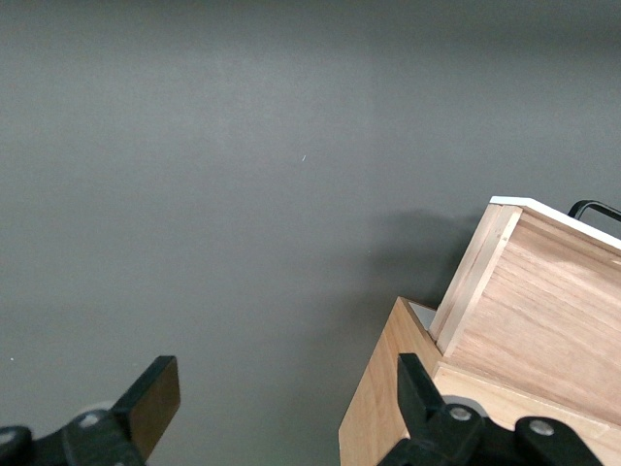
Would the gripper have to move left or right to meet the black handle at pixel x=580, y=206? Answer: right
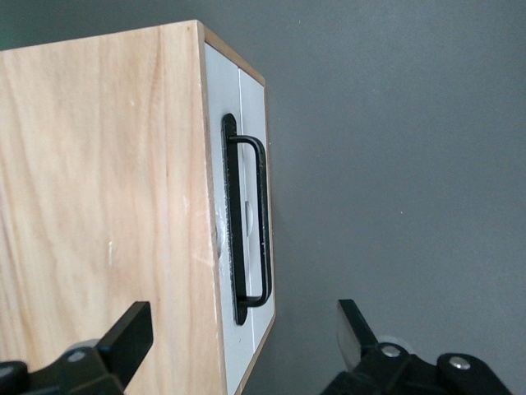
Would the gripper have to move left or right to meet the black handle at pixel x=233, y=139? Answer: left
